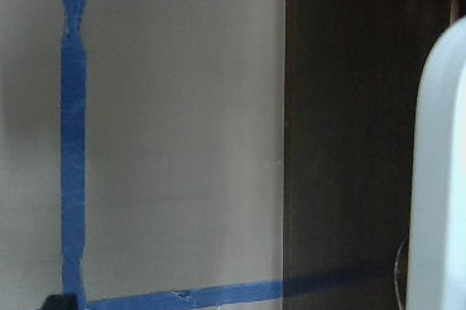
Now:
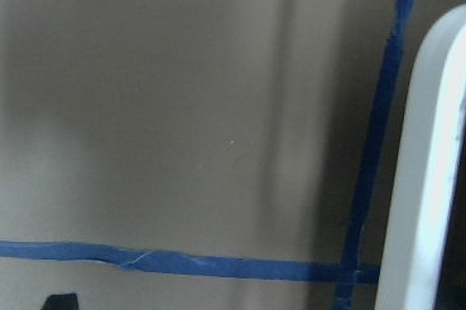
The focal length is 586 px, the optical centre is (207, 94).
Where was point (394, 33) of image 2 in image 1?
[68, 32]
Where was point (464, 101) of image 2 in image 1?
moved
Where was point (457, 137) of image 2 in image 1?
moved
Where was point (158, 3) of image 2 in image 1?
out of view
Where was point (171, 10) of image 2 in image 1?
out of view
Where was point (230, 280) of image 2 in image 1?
out of view
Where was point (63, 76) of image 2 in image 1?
out of view
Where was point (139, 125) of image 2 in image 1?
out of view
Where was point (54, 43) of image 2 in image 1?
out of view
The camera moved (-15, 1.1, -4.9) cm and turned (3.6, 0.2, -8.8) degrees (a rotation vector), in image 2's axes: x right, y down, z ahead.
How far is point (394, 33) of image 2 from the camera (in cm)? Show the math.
In image 1: (68, 32)
Lens distortion: small
Without the rotation = (68, 32) rotated by (-3.6, -0.2, 8.8) degrees = (75, 48)
Disparity in x = 75 − 394 = -319 px
Pixels from centre = 75 − 207 = -132 px
Depth = (focal length × move right − pixels from centre × move ahead) / disparity = (586 × (-15) − (-132) × (-4.9)) / (-319) = (-8790 − 646.8) / (-319) = -9436.8 / (-319) = 29.6 cm
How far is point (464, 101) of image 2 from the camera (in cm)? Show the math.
In image 1: it moved, so can't triangulate
Depth by eye ≈ 14.2 cm
